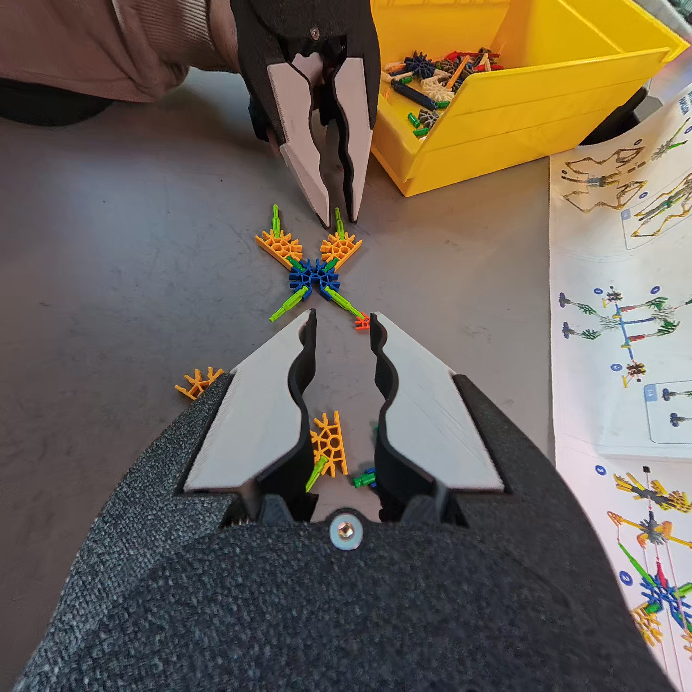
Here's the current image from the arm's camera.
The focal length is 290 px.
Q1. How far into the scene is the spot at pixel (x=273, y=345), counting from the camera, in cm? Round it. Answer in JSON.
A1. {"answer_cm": 11}

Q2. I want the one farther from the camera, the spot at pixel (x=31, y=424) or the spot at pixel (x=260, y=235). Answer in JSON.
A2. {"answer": "spot at pixel (x=260, y=235)"}

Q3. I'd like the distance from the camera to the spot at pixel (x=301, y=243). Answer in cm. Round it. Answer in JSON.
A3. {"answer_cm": 23}

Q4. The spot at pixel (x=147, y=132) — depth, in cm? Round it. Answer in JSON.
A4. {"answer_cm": 25}

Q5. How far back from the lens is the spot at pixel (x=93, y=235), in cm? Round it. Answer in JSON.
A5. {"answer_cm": 21}

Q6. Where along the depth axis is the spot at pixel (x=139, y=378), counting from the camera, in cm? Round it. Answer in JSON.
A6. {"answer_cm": 18}

